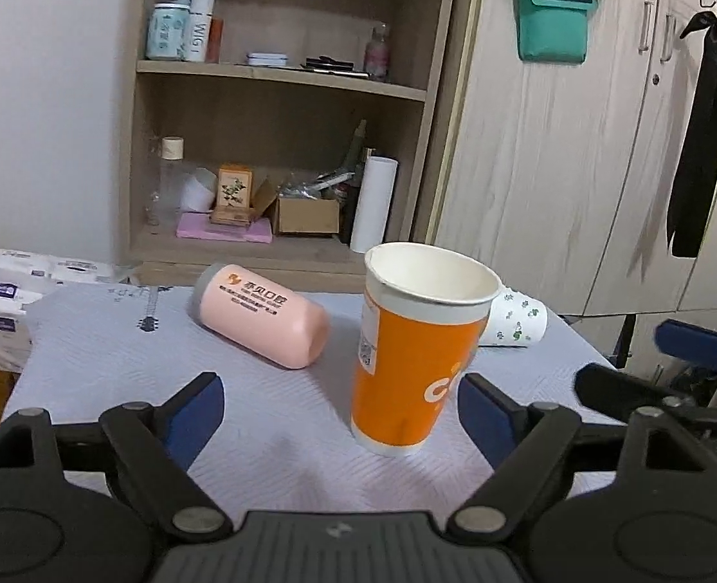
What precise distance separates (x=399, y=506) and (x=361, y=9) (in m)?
0.934

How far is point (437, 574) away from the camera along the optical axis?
2.03 inches

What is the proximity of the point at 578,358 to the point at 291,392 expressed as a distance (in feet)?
1.082

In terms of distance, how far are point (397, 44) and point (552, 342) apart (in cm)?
64.6

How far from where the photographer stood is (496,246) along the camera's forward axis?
80.6 centimetres

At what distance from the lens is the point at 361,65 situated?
3.056 feet

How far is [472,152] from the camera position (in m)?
0.720

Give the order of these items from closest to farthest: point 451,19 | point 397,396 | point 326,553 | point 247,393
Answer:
point 326,553
point 397,396
point 247,393
point 451,19

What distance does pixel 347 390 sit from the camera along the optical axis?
1.271 feet

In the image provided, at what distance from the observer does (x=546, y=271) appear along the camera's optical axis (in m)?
0.856

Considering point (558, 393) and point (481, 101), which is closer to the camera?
point (558, 393)

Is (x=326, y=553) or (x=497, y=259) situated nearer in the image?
(x=326, y=553)

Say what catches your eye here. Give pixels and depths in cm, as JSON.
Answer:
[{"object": "white leaf-print cup", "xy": [517, 322], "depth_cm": 47.0}, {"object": "pink cylinder", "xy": [263, 316], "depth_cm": 38.0}, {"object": "orange paper cup", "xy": [417, 351], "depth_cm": 28.1}]

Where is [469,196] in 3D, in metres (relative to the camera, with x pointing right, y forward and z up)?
(0.180, 0.753, 0.152)

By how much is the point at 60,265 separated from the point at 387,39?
83.5 cm

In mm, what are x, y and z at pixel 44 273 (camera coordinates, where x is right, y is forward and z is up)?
(-632, 816, 29)

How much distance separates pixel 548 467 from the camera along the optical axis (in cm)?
7.5

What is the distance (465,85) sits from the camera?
0.668 metres
